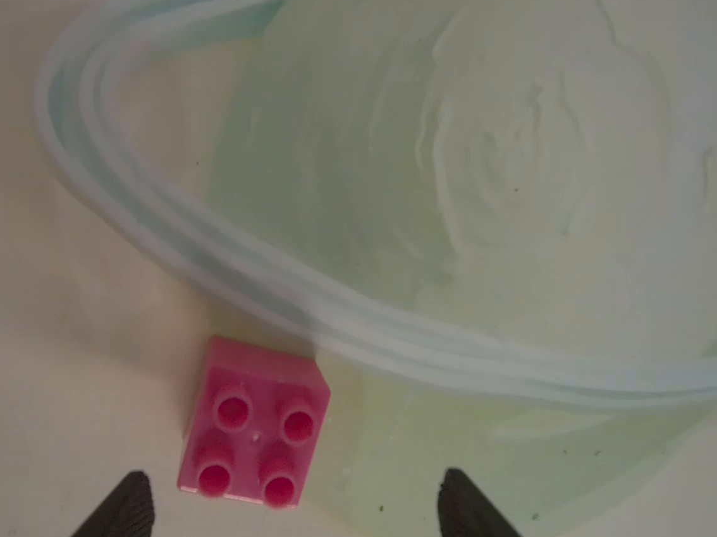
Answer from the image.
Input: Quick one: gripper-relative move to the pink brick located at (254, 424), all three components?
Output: 11 millimetres left, 6 millimetres up and 14 millimetres forward
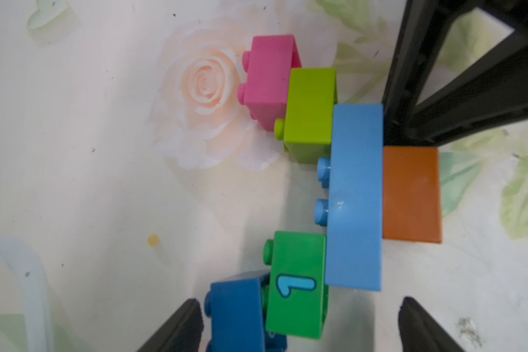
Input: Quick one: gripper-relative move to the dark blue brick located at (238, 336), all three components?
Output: 24 millimetres left, 6 millimetres down and 4 millimetres back
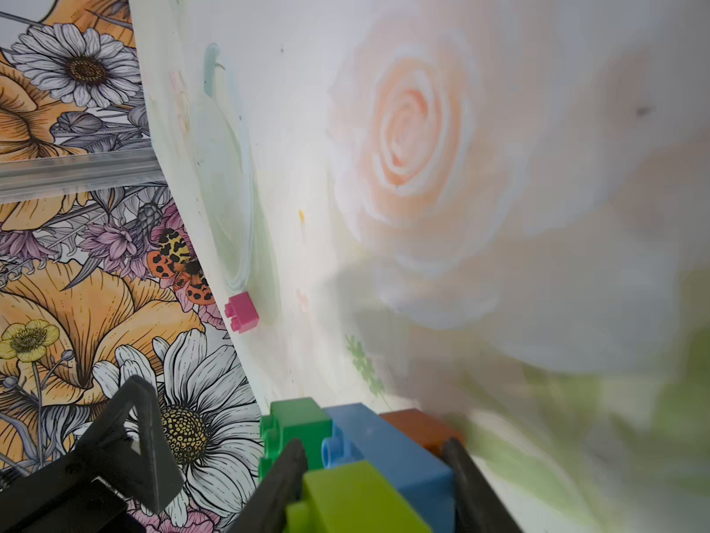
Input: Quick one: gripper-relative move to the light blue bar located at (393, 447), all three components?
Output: 6 millimetres right, 6 millimetres up and 4 millimetres back
